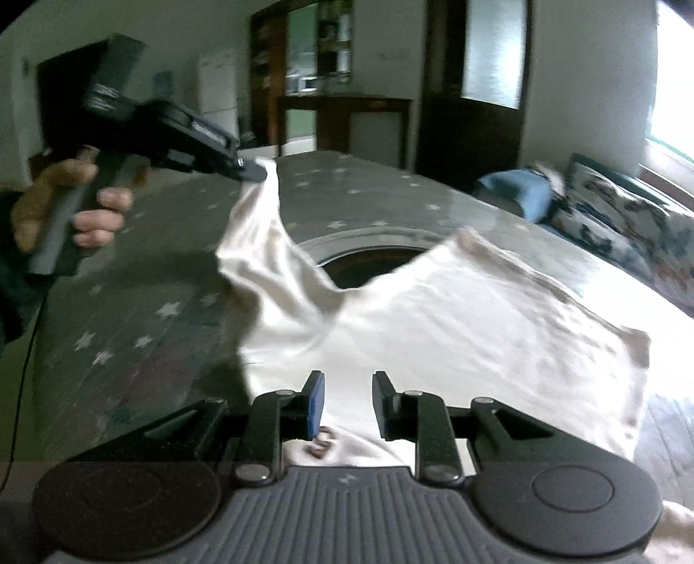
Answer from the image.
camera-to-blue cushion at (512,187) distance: 43.5 in
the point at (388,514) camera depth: 1.7 in
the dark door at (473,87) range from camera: 78.9 in
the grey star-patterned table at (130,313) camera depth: 10.8 in
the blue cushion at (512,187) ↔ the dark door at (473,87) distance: 62.0 in
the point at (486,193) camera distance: 45.2 in
